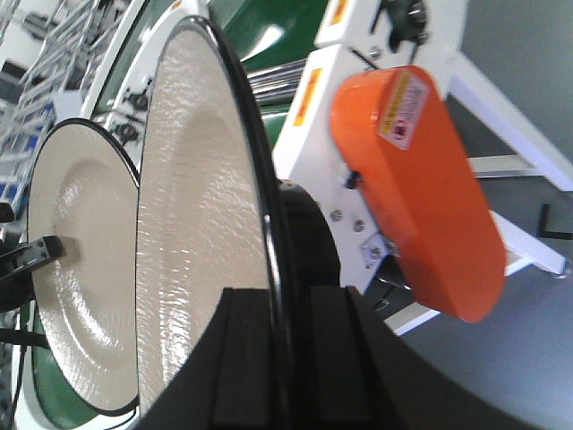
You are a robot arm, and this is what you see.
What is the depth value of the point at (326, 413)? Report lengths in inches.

Roughly 2.9 inches.

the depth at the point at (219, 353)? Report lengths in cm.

Close to 8.9 centimetres.

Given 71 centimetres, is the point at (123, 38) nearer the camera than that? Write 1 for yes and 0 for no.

0

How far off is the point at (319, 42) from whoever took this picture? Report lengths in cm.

About 60.7 centimetres from the camera.

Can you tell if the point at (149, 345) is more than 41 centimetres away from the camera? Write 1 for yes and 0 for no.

0

